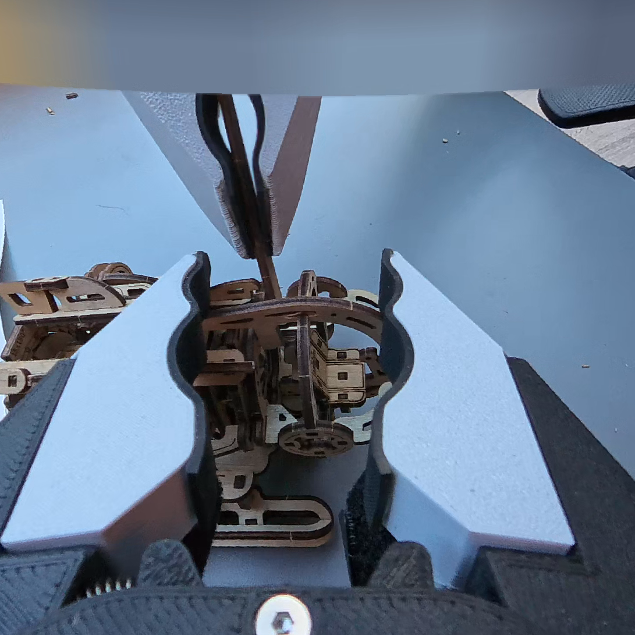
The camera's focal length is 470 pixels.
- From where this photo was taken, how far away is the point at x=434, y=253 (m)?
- 0.241 meters
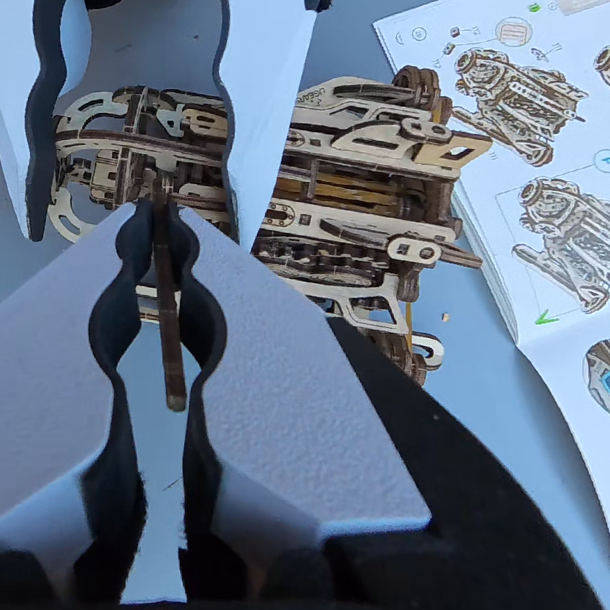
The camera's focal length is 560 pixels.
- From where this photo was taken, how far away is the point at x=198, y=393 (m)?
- 0.082 meters
